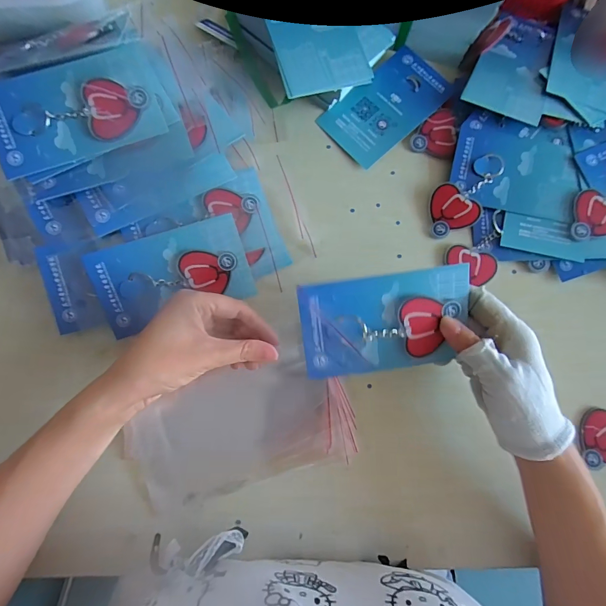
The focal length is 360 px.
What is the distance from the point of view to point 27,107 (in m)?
0.297

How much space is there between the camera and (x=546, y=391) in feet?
0.837

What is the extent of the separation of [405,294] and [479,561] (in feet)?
0.820

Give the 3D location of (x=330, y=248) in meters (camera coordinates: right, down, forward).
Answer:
(0.027, -0.055, 0.364)

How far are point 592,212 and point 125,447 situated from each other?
497mm

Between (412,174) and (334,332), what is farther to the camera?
(412,174)

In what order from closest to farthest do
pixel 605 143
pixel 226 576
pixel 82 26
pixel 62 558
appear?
1. pixel 226 576
2. pixel 62 558
3. pixel 82 26
4. pixel 605 143

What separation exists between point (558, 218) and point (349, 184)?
0.693 feet

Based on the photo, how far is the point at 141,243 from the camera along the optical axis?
0.324m

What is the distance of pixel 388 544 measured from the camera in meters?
0.327

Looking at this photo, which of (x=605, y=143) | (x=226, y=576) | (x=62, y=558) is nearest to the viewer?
(x=226, y=576)

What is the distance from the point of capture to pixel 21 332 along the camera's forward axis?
0.333m

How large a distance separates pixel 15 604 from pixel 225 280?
0.957 ft

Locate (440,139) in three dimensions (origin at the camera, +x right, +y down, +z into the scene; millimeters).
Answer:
(148, -176, 388)

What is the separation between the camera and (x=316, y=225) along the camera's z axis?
362mm

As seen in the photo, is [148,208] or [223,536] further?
[148,208]

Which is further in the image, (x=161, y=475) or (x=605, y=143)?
(x=605, y=143)

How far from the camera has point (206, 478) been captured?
1.080 ft

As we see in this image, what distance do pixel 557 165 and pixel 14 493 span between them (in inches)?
21.07

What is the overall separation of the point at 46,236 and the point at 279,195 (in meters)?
0.212

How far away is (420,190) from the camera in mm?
383

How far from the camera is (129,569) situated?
306 millimetres

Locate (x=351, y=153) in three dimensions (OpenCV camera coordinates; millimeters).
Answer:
(52, -158, 384)
